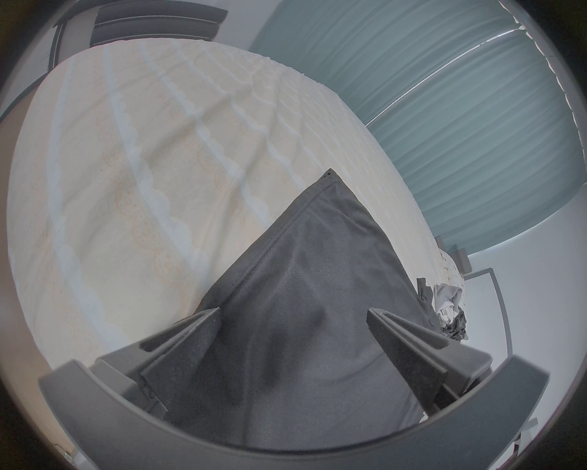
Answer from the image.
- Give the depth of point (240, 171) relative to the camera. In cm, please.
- 15 centimetres
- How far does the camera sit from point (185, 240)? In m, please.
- 0.10 metres
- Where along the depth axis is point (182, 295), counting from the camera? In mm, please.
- 86 millimetres
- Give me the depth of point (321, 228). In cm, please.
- 17 centimetres
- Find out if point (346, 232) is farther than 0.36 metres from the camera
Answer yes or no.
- no
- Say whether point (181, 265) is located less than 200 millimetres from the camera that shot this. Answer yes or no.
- yes
